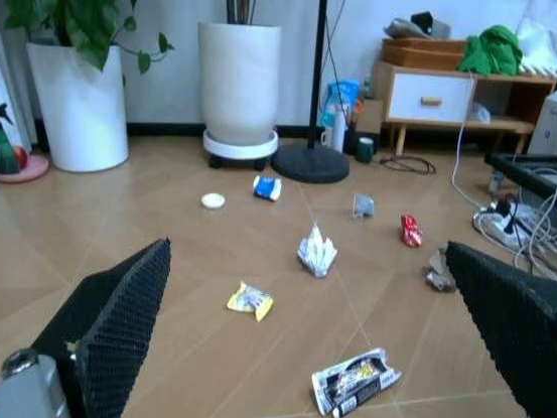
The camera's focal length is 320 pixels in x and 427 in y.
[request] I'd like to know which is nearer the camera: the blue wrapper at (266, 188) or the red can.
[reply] the red can
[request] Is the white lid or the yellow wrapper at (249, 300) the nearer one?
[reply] the yellow wrapper
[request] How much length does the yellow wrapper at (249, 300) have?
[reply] around 4.5 inches
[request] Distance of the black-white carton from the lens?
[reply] around 28.0 inches
